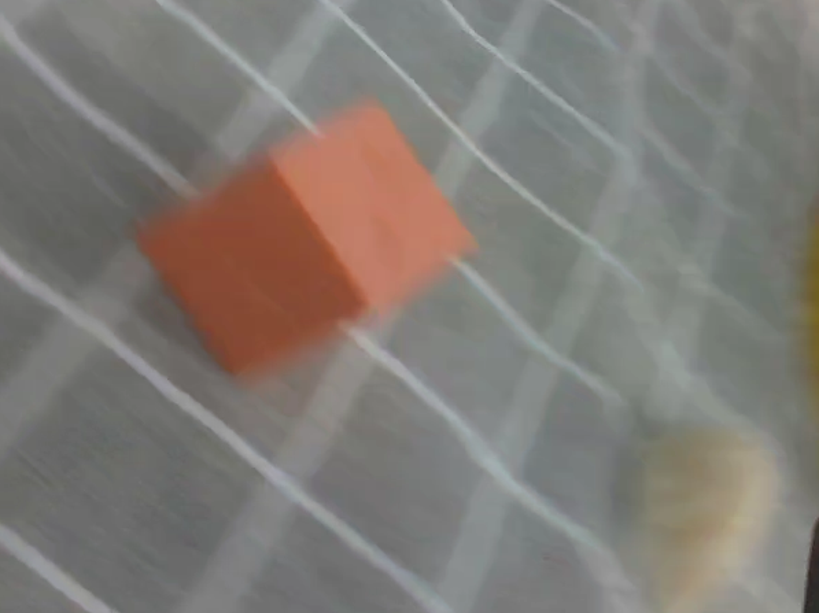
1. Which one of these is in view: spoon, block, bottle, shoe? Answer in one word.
block
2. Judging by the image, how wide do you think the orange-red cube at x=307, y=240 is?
3.1 centimeters.
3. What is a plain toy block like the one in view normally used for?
stacking and building
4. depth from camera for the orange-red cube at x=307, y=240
20.0 centimeters.
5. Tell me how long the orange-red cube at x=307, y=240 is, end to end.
4.9 centimeters.
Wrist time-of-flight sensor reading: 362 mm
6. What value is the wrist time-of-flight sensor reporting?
The wrist time-of-flight sensor is reporting 362 mm.
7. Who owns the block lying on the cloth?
I can't tell from the photo who owns the block.
